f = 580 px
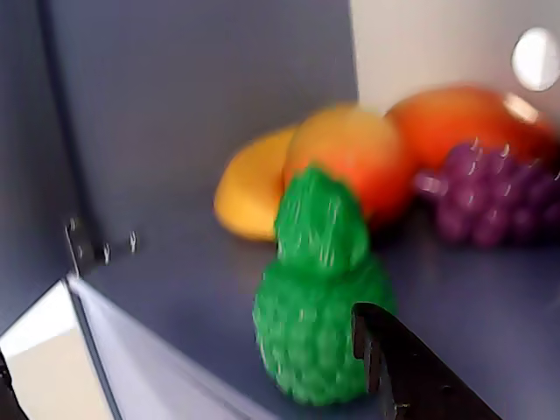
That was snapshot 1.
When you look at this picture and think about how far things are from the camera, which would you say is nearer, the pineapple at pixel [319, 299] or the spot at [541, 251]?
The pineapple at pixel [319, 299].

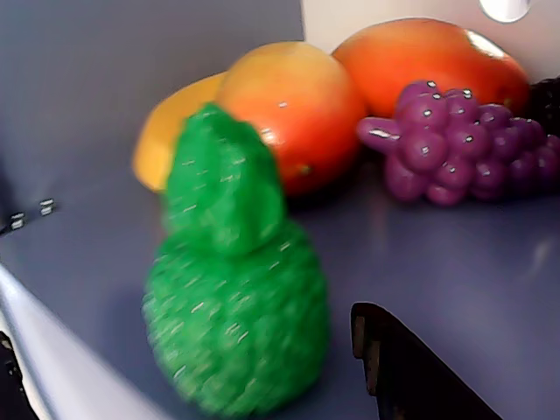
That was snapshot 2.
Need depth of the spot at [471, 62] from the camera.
246 mm.

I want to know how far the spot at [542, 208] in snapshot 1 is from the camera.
255 mm.

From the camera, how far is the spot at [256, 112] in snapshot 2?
220 mm.

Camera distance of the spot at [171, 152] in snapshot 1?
329 mm.

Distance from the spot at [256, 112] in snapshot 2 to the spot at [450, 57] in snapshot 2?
91 mm.

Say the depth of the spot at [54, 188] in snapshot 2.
276 mm.

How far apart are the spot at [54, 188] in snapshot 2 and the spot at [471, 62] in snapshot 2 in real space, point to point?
206 mm.

